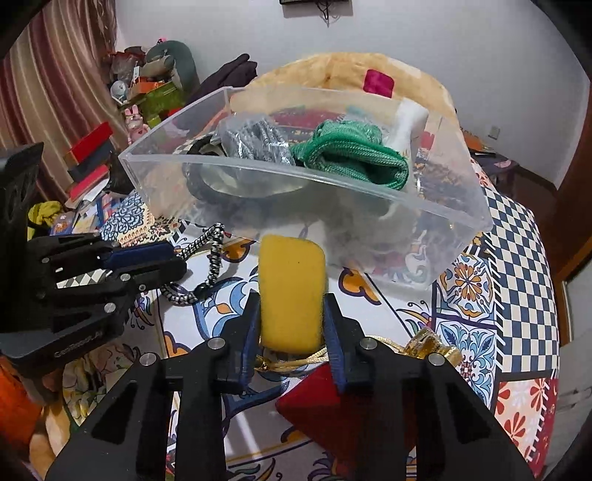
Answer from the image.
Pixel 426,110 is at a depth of 5.0 inches.
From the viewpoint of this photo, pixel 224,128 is 6.7 inches away.
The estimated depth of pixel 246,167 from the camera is 4.3 inches.
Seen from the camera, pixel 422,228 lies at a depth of 3.8 inches.
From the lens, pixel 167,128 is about 6.8 inches away.
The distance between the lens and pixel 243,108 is 9.6 inches.
